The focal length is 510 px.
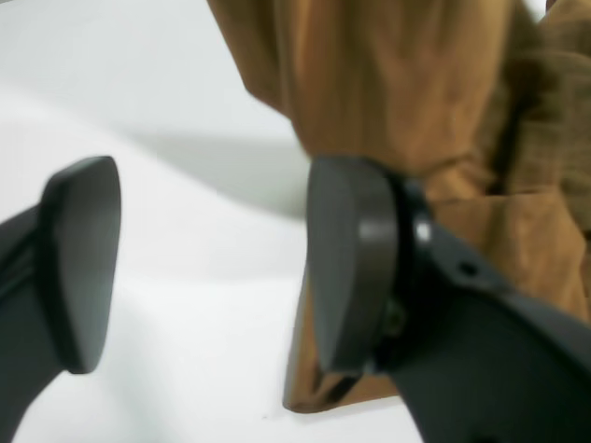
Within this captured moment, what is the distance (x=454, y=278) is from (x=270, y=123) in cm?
26.3

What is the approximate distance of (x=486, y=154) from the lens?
0.933 ft

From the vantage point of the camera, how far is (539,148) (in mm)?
285

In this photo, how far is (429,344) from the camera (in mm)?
88

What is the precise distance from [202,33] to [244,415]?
1.017ft

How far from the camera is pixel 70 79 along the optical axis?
38.8 cm

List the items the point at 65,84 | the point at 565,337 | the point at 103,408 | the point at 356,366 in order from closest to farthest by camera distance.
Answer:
the point at 565,337, the point at 356,366, the point at 103,408, the point at 65,84

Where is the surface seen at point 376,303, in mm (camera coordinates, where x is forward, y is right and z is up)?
(89, 13, -14)

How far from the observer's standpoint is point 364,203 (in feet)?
0.292

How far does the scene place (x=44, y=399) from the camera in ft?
0.745

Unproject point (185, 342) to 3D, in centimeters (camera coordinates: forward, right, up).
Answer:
(24.1, -5.4, -5.9)

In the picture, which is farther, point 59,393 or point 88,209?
point 59,393

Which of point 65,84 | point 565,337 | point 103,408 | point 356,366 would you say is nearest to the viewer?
point 565,337

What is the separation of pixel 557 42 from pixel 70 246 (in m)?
0.330

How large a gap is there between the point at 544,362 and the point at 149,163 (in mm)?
287

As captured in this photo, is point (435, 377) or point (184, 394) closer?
point (435, 377)

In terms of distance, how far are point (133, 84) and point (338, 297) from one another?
33.2 centimetres

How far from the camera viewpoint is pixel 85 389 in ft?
0.750

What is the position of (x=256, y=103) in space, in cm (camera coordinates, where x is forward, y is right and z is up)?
(34.5, -2.8, 8.0)

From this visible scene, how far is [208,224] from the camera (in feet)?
0.933

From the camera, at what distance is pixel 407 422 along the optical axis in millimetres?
214

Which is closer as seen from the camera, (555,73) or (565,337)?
(565,337)

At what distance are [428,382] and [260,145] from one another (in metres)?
0.248
